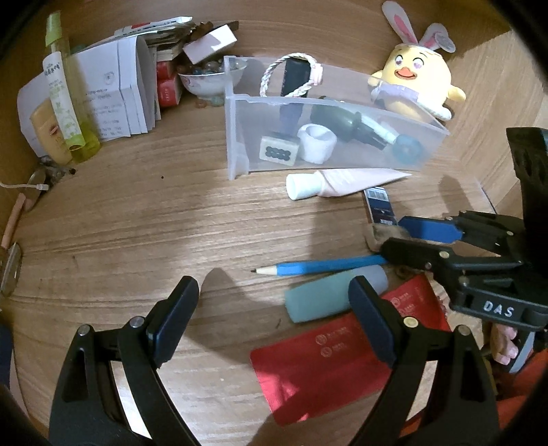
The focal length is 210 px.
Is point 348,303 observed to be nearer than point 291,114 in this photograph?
Yes

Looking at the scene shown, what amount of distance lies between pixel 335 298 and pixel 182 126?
0.256 m

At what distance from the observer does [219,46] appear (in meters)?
0.212

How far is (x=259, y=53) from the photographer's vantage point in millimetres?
289

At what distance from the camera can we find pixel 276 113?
0.453 ft

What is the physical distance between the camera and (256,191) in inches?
6.98

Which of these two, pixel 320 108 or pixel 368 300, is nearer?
pixel 368 300

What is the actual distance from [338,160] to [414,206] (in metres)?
0.100

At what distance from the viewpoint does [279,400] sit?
0.085 metres

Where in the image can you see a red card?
[329,364]

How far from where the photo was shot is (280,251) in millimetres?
148

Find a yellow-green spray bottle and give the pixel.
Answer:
(63,100)

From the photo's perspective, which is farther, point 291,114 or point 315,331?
point 291,114

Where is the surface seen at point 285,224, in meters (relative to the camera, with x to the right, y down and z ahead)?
(0.009, 0.002, 0.161)

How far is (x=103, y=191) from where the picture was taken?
160 millimetres

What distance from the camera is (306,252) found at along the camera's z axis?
0.489ft

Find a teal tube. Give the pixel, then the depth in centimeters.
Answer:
[325,297], 11.8 centimeters

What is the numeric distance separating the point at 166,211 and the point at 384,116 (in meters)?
0.204

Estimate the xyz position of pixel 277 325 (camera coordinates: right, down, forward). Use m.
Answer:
(0.002, 0.063, 0.117)
